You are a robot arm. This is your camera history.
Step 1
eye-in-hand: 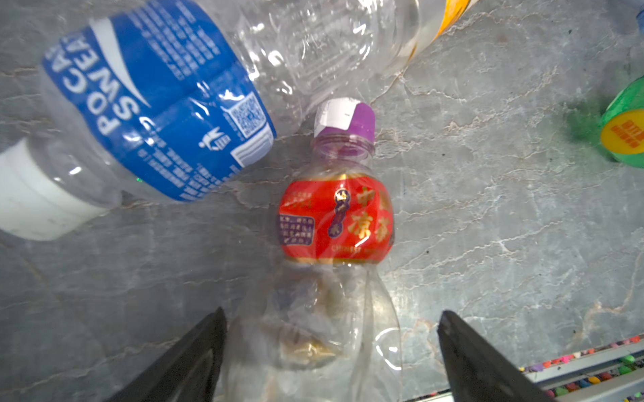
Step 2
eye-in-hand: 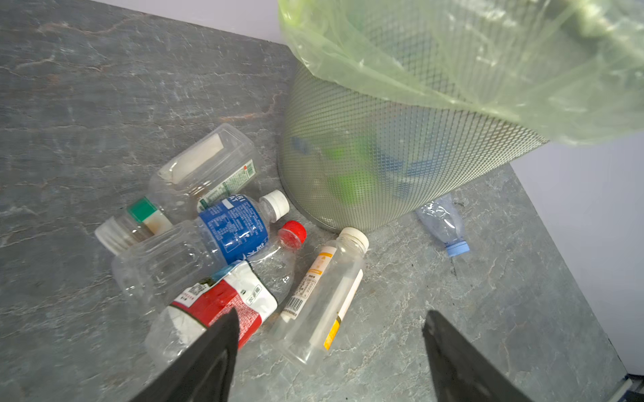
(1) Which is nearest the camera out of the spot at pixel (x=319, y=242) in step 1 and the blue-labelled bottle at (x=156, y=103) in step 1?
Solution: blue-labelled bottle at (x=156, y=103) in step 1
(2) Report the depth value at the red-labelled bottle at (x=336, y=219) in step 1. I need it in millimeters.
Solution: 89
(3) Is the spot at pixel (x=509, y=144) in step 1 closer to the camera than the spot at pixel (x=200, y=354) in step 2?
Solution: no
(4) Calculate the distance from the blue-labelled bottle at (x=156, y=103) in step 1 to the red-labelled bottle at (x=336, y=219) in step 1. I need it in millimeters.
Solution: 69
